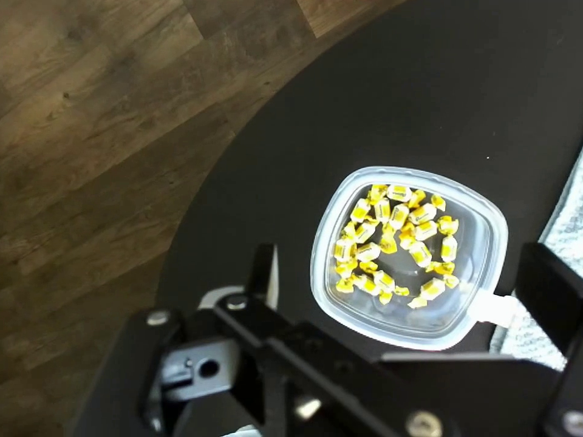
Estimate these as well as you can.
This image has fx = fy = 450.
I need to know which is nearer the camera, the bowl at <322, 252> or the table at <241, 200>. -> the bowl
